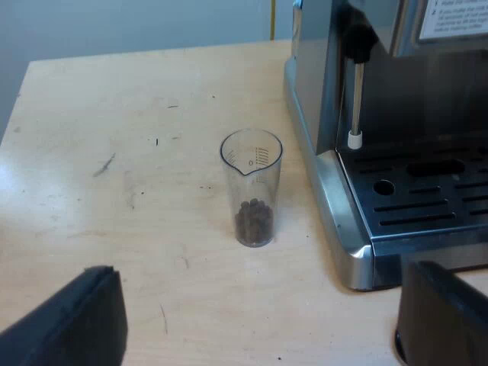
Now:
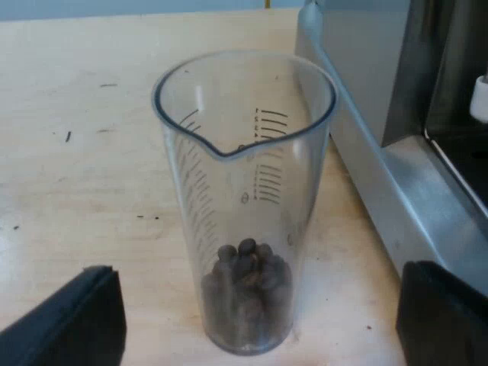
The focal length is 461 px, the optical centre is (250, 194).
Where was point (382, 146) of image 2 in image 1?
[316, 154]
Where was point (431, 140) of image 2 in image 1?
[338, 153]
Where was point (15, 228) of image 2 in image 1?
[142, 193]
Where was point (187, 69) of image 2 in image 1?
[230, 138]
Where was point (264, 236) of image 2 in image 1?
[261, 197]
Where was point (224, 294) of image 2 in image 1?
[244, 221]
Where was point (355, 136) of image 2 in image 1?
[307, 147]
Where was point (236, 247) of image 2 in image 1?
[249, 202]
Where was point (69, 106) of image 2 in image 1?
[153, 121]
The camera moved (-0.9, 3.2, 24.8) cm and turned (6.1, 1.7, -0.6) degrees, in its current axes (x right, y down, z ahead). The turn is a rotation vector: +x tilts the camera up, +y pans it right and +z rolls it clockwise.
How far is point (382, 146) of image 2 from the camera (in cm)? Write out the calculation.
Match in image 1: (316, 154)
Lens distortion: small
With the camera's turn undone = (316, 154) rotated by (-6.1, -1.7, 0.6) degrees = (302, 204)
Disparity in x = 302 - 382 = -80 px
Pixels from centre = 302 - 250 = 52 px
Depth = (focal length · move right - pixels from centre · move ahead) / disparity = (461 · (-0.9) - 52 · 24.8) / (-80) = (-414.9 - 1289.6) / (-80) = -1704.5 / (-80) = 21.3 cm
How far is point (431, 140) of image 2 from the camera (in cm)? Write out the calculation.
Match in image 1: (338, 153)
Lens distortion: small
With the camera's turn undone = (338, 153) rotated by (-6.1, -1.7, 0.6) degrees = (324, 203)
Disparity in x = 324 - 431 = -107 px
Pixels from centre = 324 - 250 = 74 px
Depth = (focal length · move right - pixels from centre · move ahead) / disparity = (461 · (-0.9) - 74 · 24.8) / (-107) = (-414.9 - 1835.2) / (-107) = -2250.1 / (-107) = 21.0 cm
